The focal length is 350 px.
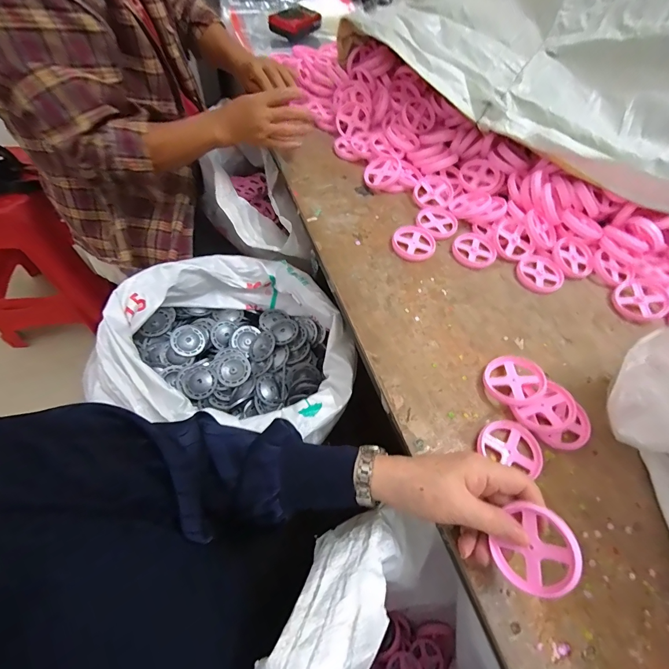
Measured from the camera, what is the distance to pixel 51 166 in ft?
2.046

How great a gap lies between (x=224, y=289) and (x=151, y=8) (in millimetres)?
512

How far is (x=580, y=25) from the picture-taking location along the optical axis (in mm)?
556

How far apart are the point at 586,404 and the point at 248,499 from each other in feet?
1.289

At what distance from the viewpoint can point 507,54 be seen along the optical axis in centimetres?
60.3

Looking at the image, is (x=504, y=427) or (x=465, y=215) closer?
(x=504, y=427)

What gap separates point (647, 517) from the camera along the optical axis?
0.354 meters

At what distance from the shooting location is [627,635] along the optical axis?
29.9 cm

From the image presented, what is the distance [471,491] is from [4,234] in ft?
3.873

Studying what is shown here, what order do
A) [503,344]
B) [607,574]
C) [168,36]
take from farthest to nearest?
[168,36]
[503,344]
[607,574]

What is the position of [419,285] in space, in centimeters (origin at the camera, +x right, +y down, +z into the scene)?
(12.0, -7.0, 50.1)

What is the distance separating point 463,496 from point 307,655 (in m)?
0.161

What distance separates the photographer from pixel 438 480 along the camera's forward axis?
0.294m

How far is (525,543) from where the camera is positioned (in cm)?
28.3

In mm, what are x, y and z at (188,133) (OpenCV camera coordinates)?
(-237, -325, 571)

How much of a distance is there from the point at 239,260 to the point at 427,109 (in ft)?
1.490

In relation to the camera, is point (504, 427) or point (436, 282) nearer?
point (504, 427)

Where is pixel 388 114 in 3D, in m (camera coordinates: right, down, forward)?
(0.099, -0.404, 0.648)

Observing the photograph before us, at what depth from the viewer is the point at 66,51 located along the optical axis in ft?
1.560

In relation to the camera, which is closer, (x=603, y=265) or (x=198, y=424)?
(x=198, y=424)

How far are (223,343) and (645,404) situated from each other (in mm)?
597

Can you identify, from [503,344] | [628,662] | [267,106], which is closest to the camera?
[628,662]

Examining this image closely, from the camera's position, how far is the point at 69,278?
1.034m
